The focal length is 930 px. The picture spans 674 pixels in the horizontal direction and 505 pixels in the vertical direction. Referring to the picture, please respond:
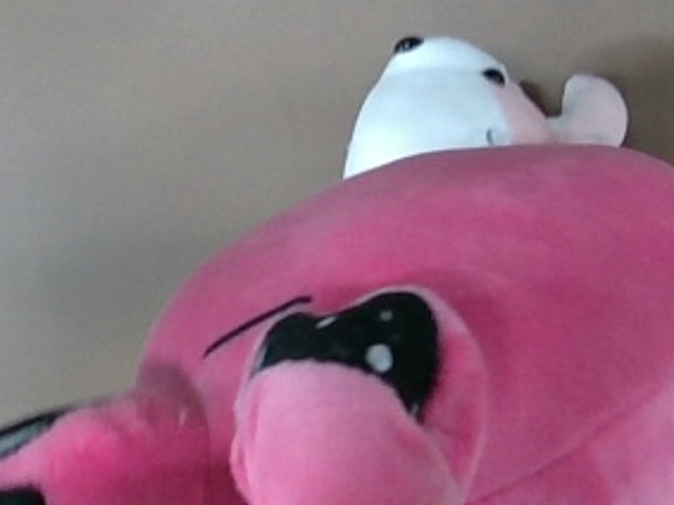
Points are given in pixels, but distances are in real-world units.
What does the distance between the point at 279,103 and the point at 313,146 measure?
40mm

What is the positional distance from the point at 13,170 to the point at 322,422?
74.4 centimetres

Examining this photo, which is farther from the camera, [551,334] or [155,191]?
[155,191]

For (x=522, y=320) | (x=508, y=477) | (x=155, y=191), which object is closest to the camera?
(x=508, y=477)

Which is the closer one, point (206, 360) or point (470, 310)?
point (470, 310)

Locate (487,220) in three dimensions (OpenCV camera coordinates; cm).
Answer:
(4.3, -0.9, 26.5)

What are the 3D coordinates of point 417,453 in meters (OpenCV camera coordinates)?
(0.017, 0.042, 0.191)

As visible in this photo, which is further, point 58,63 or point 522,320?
point 58,63

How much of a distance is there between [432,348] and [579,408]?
57 millimetres

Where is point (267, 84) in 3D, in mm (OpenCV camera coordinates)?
(-50, -119, 659)

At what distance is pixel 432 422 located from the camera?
0.201m

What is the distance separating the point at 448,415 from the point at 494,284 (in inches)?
2.10

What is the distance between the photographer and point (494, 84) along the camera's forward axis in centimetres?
42.5

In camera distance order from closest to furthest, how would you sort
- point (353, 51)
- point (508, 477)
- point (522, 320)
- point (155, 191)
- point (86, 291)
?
point (508, 477) < point (522, 320) < point (353, 51) < point (155, 191) < point (86, 291)

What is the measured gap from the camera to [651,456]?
0.260 metres

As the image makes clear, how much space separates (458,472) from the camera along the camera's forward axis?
0.647 ft

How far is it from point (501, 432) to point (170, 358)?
0.106 metres

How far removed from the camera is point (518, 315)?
24.5cm

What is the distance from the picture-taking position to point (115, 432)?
23.3cm

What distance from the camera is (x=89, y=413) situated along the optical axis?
247 mm

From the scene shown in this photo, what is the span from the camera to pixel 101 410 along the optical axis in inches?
10.01

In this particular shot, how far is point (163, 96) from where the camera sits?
721 millimetres

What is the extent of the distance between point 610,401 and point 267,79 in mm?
460
